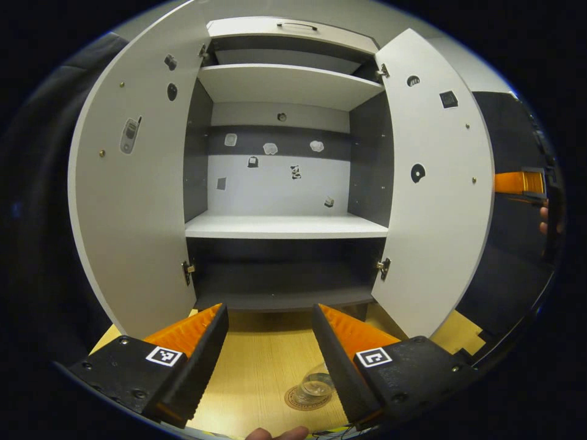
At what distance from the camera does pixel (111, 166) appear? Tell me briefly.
123 mm.
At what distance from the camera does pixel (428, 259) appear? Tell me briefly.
291 mm.
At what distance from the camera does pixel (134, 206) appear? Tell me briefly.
175 mm.
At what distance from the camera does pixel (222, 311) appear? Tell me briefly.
124 mm.
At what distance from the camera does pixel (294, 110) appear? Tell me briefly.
588 mm.
